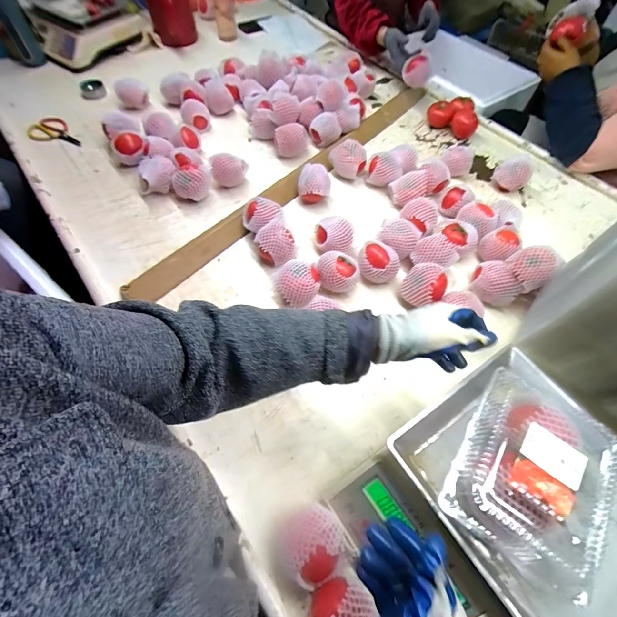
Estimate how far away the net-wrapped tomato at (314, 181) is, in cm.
80.6
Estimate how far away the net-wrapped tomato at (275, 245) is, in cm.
70.0
